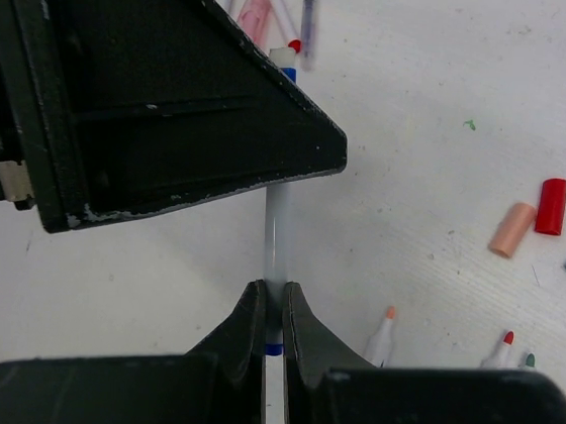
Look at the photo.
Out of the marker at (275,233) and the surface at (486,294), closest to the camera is the marker at (275,233).
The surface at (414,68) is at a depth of 0.268 m.
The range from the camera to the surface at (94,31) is 0.088 m.
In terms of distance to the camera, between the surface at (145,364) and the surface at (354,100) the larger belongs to the surface at (354,100).
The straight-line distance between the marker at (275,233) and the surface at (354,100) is 0.167 m.
